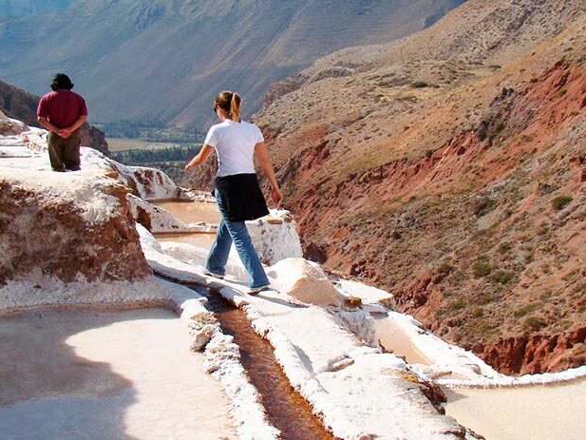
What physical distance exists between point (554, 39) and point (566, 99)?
10.2 meters

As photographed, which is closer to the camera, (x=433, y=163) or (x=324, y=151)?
(x=433, y=163)

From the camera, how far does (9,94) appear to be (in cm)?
5544

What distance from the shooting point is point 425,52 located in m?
71.8

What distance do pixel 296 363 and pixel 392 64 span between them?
66.4m

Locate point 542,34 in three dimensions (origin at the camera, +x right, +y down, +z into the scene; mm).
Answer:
(18349, -13608, 58517)

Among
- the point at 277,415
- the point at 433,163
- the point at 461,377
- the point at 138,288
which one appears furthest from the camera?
the point at 433,163

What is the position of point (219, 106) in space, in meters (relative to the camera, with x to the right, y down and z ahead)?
(-0.63, -0.98, 6.85)

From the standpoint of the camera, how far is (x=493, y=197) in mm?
30411

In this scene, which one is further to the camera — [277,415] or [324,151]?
[324,151]

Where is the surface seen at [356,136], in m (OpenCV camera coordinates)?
(3.87, -5.08, 48.27)

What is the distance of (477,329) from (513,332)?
1.49 meters

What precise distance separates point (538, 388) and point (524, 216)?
63.4ft

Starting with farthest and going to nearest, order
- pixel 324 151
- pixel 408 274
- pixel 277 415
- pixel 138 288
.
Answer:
pixel 324 151, pixel 408 274, pixel 138 288, pixel 277 415

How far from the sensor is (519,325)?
818 inches

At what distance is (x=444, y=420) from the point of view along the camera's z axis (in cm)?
469

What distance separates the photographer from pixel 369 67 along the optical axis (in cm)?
7716

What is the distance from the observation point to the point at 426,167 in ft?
126

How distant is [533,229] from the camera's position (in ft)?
84.1

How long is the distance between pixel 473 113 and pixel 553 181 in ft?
38.2

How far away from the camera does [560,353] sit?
1866cm

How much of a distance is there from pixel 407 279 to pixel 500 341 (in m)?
8.93

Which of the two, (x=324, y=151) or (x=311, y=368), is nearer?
(x=311, y=368)
